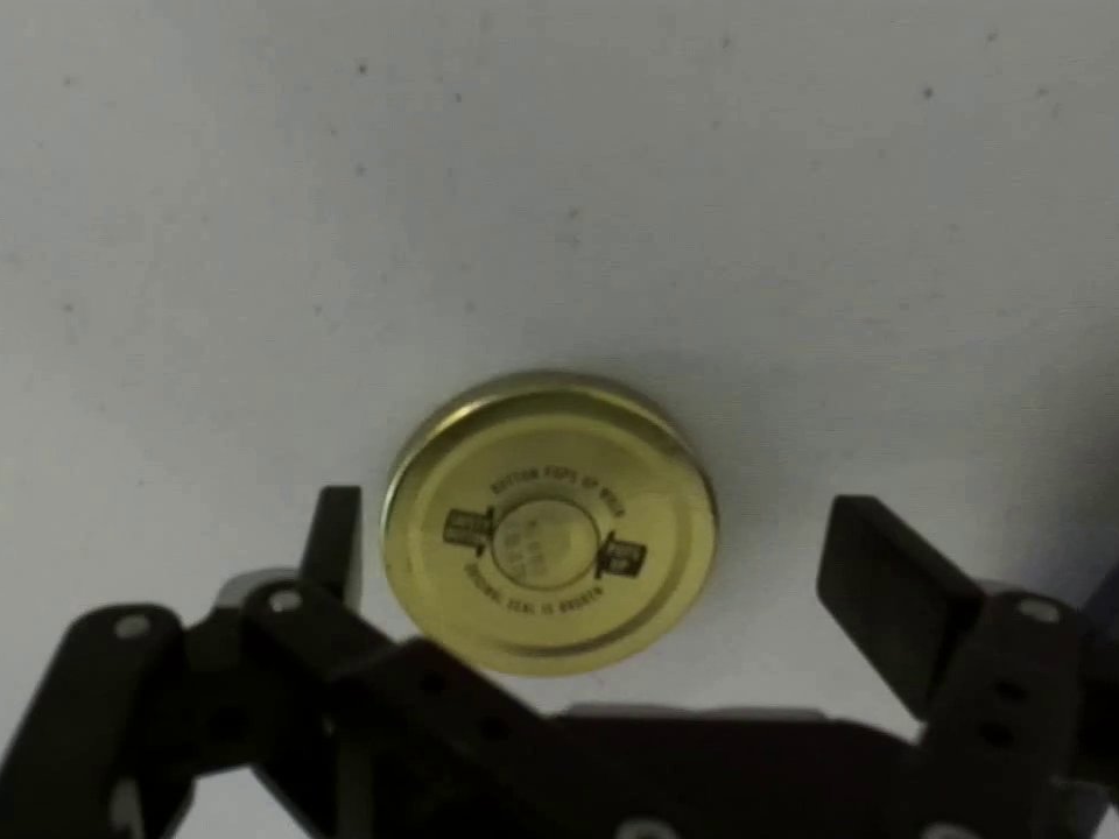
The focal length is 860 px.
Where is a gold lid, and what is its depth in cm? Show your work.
Pixel: (549, 516)
Endpoints: (382, 523), (715, 523)
Apparent span = 715 - 382 = 333 px
True span ≈ 6.5 cm
Distance from the camera = focal length · true span / apparent span = 860 · 6.5 / 333 = 16.8 cm
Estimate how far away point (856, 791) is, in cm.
8.5
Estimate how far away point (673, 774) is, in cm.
8.6
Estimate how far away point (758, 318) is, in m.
0.158
